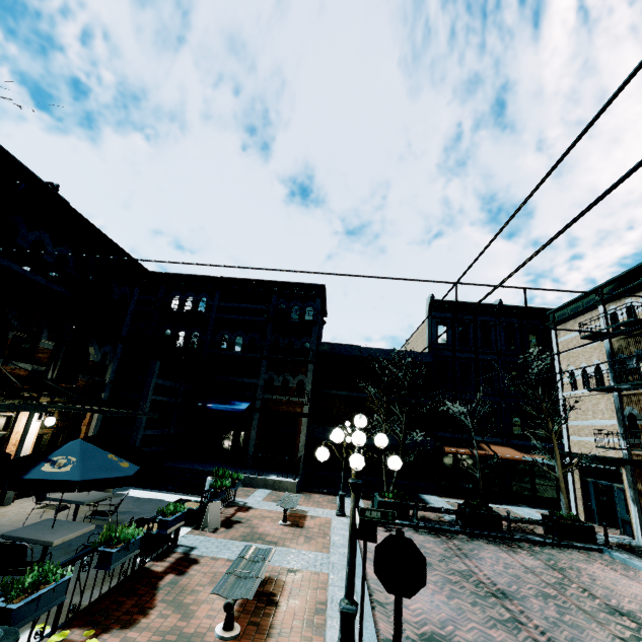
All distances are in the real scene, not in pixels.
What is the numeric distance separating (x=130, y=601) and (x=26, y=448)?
7.81 meters

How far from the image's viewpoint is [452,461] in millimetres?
21904

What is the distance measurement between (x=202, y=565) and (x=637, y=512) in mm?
18022

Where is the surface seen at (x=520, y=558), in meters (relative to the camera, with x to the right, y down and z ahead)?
(6.74, 8.01, 10.92)

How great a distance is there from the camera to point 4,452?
770 centimetres

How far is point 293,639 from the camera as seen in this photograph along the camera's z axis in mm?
5455

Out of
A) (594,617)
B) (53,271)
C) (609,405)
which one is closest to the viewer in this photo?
(594,617)

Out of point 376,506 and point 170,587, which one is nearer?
point 170,587

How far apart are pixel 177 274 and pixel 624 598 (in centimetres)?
2538

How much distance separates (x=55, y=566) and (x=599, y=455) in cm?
2161

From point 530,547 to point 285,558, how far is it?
9.88 metres

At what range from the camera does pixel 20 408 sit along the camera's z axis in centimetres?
727

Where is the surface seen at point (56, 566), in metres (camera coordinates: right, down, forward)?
(-3.87, 3.60, 4.73)

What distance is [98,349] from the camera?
1369 cm

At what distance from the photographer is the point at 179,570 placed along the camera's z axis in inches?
290

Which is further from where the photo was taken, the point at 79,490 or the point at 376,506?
the point at 376,506

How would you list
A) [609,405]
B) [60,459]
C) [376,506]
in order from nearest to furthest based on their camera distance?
1. [60,459]
2. [376,506]
3. [609,405]

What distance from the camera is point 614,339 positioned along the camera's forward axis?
16.3m

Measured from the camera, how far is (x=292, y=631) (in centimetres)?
567

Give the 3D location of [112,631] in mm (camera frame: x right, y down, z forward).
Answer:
(-3356, 4995, 5195)

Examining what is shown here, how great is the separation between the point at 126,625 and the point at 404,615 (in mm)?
5279

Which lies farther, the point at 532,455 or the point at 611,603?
the point at 532,455

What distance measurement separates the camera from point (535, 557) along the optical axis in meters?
11.2
